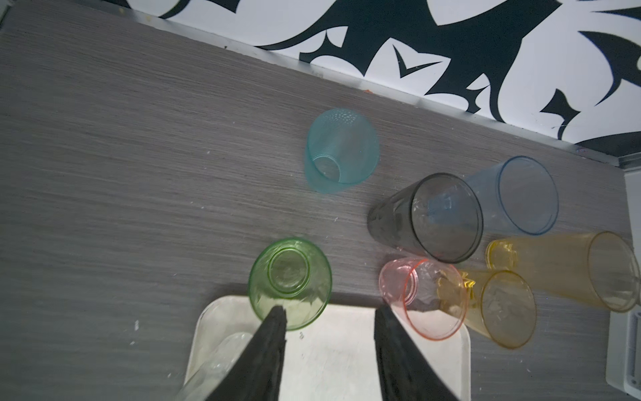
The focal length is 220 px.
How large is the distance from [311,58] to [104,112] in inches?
11.61

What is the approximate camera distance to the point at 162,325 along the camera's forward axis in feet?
0.877

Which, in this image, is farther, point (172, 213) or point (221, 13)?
point (221, 13)

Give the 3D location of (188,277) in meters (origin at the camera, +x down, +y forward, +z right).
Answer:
(0.100, 0.281, -0.174)

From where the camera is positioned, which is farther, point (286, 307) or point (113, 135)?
point (113, 135)

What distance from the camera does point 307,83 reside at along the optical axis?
360mm

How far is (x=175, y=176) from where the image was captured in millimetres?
299

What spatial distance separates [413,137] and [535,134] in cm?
28.6

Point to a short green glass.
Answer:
[289,281]

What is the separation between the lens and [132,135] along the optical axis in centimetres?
29.7

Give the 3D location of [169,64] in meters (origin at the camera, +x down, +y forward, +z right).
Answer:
(-0.173, 0.322, -0.227)

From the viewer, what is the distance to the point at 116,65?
307 mm

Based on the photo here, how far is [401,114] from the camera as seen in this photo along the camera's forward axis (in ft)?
1.256

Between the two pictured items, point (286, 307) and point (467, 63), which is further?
point (467, 63)

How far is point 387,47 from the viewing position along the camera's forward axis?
32.8 centimetres

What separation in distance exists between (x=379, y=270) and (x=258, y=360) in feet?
0.965

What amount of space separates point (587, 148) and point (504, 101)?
27.4 cm

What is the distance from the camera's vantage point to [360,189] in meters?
0.351
